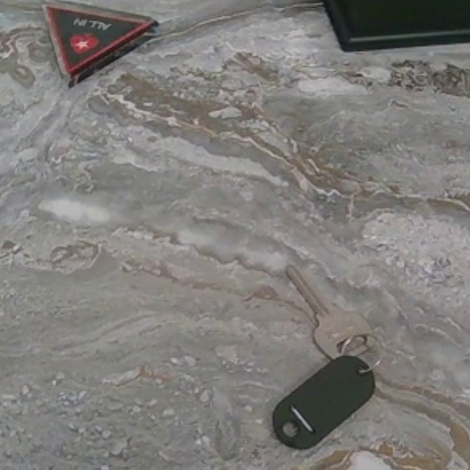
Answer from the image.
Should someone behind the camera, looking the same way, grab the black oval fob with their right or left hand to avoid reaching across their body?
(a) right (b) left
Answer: (a)
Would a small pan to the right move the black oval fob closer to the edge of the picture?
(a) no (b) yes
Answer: (a)
